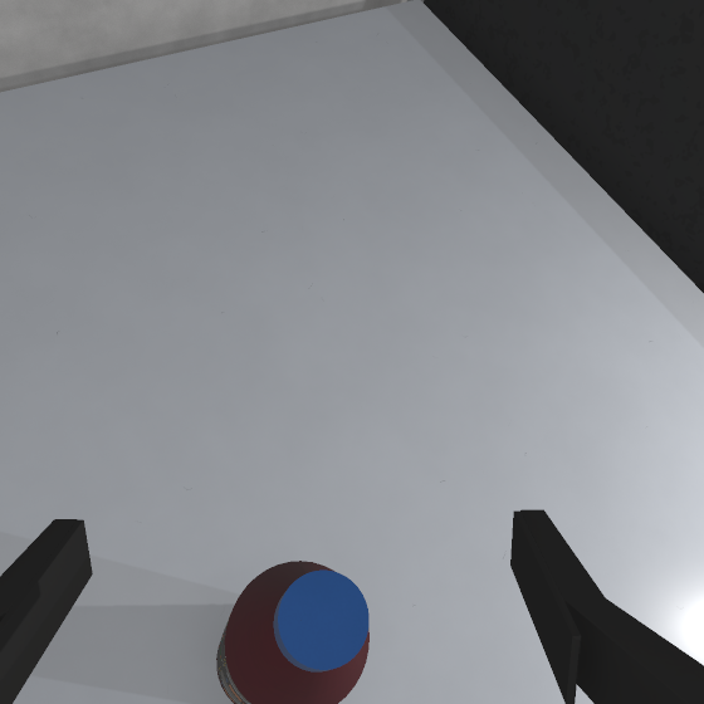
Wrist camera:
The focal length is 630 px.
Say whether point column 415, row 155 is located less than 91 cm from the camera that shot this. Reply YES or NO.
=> YES.
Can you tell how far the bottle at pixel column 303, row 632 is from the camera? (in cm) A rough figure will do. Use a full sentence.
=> From the viewpoint of this photo, the bottle at pixel column 303, row 632 is 20 cm away.
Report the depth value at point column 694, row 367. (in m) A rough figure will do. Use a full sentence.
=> Along the camera's viewing axis, point column 694, row 367 is 0.54 m out.
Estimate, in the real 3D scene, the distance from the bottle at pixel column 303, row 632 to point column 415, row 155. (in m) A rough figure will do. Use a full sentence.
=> The bottle at pixel column 303, row 632 and point column 415, row 155 sit about 0.48 m from each other.
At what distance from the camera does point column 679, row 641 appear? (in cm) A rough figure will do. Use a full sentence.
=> The camera is separated from point column 679, row 641 by 42 cm.
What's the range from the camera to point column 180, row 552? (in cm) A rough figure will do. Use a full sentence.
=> The range from the camera to point column 180, row 552 is 38 cm.
